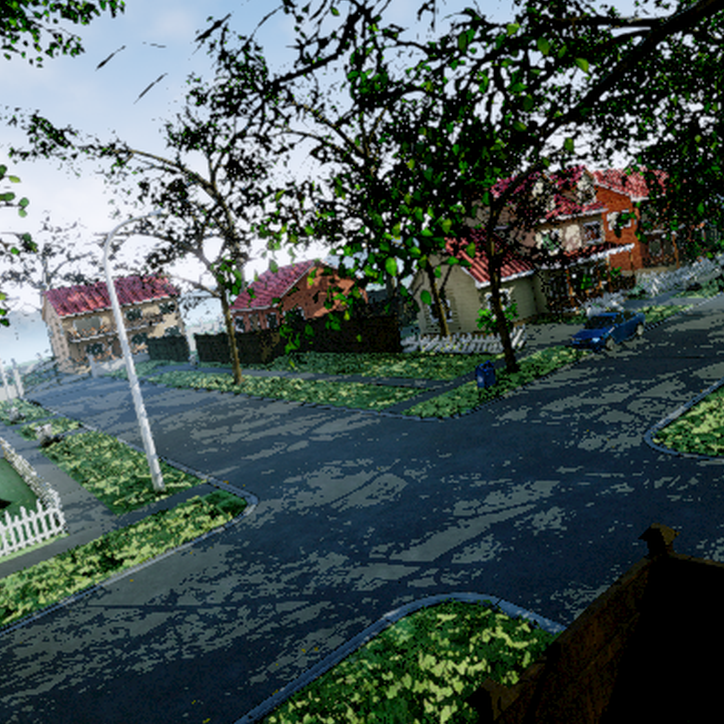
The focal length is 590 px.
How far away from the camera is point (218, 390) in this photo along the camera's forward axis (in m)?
37.4

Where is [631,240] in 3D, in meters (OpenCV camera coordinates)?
(22.78, -10.24, 46.62)

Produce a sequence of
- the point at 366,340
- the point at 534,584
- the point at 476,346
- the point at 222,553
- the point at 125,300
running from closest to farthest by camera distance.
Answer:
the point at 534,584 → the point at 222,553 → the point at 476,346 → the point at 366,340 → the point at 125,300

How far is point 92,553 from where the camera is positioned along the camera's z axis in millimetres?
16260

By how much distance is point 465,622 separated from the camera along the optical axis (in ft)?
31.8

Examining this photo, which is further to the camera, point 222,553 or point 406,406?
point 406,406

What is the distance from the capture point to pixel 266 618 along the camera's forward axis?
11.3 metres

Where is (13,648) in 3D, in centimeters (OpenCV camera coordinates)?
(-662, 543, 1257)

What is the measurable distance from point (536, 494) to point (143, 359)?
57876mm

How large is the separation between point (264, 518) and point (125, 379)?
42.6 meters

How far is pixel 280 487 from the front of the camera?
17.9 m

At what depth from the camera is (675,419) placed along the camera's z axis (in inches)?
626

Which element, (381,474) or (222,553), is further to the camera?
(381,474)

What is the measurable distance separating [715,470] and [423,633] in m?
7.60

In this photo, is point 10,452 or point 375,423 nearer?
point 375,423

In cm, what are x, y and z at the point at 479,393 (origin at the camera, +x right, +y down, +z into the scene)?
(460, 118, 2239)

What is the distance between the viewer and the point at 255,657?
10302 millimetres

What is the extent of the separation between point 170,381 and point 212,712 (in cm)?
3924

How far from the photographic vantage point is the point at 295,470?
19.1 meters

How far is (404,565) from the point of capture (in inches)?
468

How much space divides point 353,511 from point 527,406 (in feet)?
26.6

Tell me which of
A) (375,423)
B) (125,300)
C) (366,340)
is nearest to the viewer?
(375,423)

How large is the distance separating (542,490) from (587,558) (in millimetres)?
3077
